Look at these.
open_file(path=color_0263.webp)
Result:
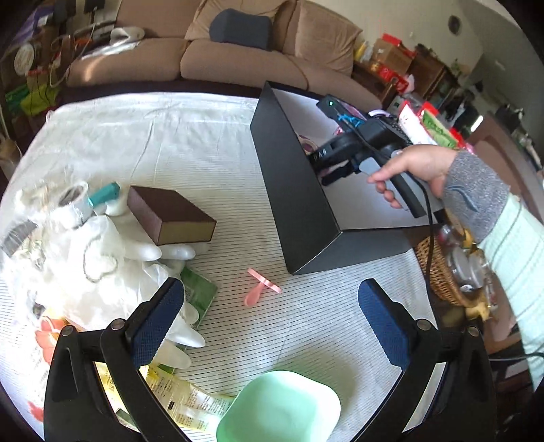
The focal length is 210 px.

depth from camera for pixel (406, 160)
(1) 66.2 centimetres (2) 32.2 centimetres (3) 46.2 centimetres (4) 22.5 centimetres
4
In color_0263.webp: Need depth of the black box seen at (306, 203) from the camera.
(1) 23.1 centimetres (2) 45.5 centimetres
1
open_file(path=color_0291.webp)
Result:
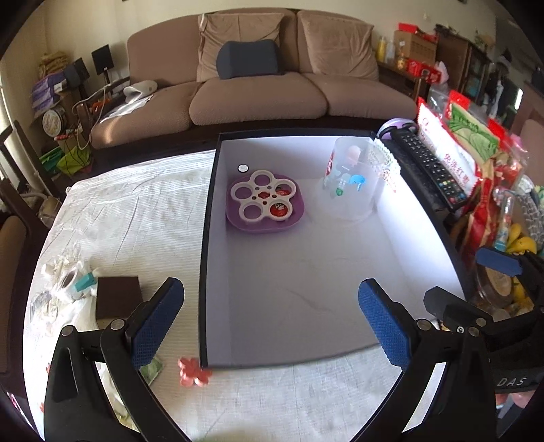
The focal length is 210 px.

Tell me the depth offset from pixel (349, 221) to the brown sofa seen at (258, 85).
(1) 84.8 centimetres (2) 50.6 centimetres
2
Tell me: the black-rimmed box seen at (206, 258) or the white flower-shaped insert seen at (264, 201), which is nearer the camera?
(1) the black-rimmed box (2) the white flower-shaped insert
1
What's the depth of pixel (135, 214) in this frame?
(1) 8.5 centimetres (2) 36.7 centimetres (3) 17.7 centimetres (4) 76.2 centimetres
2
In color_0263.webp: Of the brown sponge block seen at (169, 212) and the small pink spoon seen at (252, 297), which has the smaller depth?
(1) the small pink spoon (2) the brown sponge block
2
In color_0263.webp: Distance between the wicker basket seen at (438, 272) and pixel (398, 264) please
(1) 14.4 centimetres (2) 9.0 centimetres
2
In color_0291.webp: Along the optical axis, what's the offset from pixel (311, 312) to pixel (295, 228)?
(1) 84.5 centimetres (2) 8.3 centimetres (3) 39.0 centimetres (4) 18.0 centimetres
2
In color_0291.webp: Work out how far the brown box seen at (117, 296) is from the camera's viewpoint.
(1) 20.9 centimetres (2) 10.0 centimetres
1
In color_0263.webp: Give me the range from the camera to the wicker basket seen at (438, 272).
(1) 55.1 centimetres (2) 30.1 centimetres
2
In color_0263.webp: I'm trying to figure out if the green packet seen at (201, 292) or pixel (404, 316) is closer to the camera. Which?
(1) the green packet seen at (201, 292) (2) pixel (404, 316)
2
